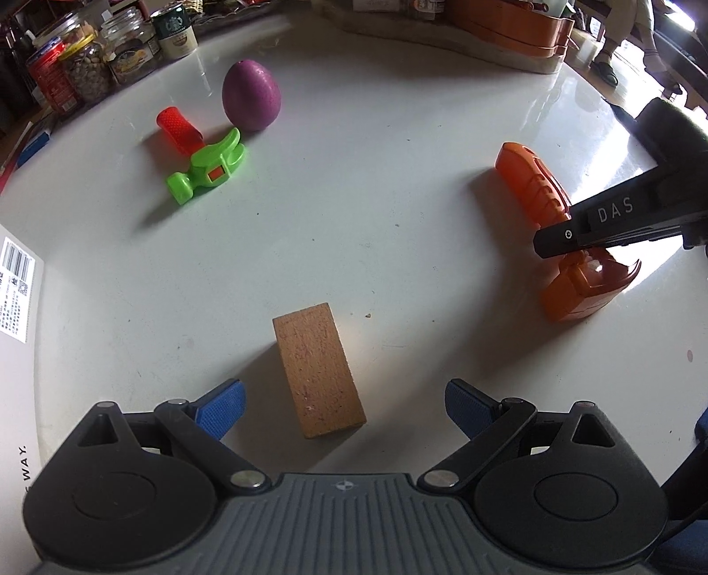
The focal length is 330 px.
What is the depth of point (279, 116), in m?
0.260
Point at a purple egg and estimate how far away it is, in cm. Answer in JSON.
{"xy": [251, 95], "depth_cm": 21.0}
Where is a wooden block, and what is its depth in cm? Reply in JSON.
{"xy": [317, 367], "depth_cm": 14.6}
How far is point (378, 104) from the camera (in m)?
0.262
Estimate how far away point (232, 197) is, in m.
0.224
